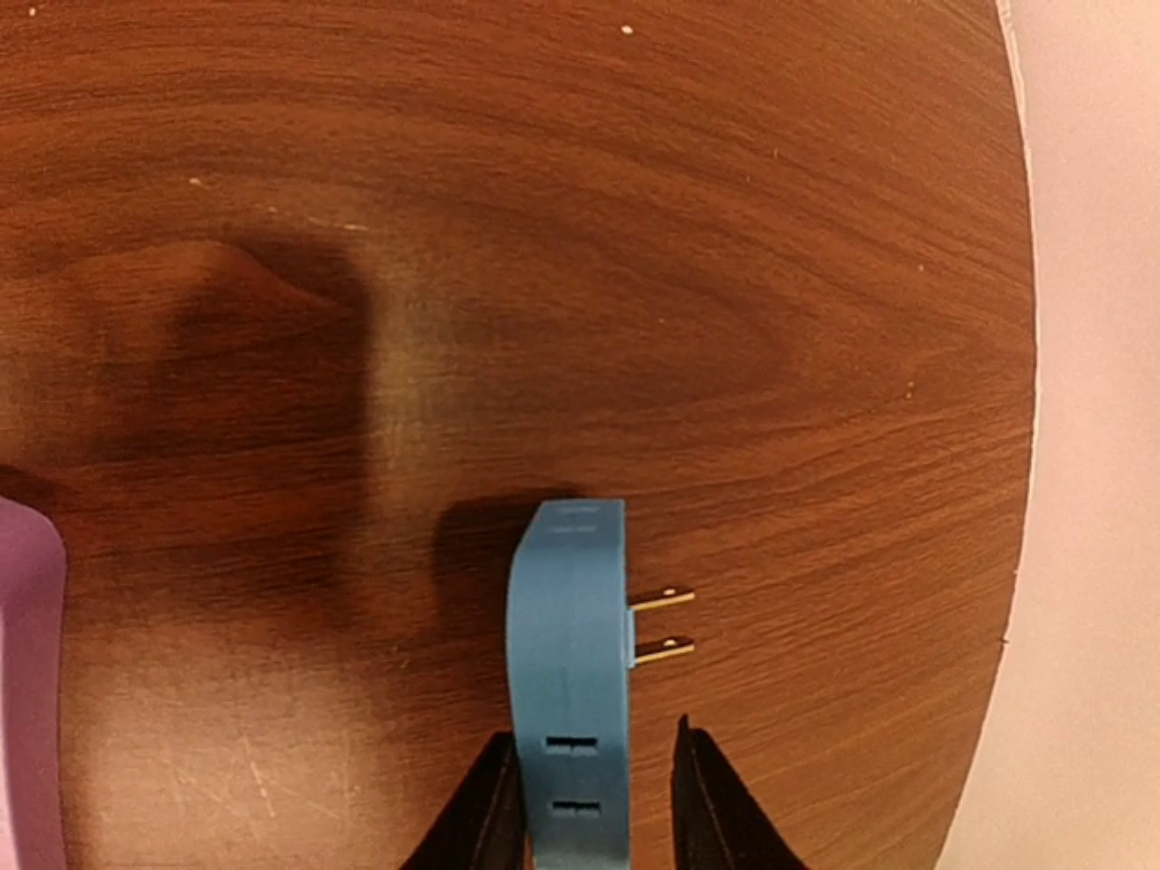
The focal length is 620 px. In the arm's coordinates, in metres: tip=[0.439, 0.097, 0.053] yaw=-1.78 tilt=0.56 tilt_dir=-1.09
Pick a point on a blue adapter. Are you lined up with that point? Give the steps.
Blue adapter: pixel (571, 669)
Spot straight below the gripper: (599, 760)
Gap right in the image ≈ -0.008 m
Gap up in the image ≈ 0.022 m
Image right, in the arm's axes = (cos(yaw), sin(yaw)) = (cos(-1.78), sin(-1.78)) = (-0.208, -0.978)
Image up, in the arm's axes = (-sin(yaw), cos(yaw)) = (0.978, -0.208)
Move = gap right × image right + gap up × image up = -0.008 × (-0.208, -0.978) + 0.022 × (0.978, -0.208) = (0.023, 0.003) m
Target = tip + move = (0.439, 0.097) + (0.023, 0.003) = (0.462, 0.100) m
Length of the move = √(0.023² + 0.003²) = 0.023 m
Lined up (within 0.02 m)? 0.023 ≥ 0.02, so no
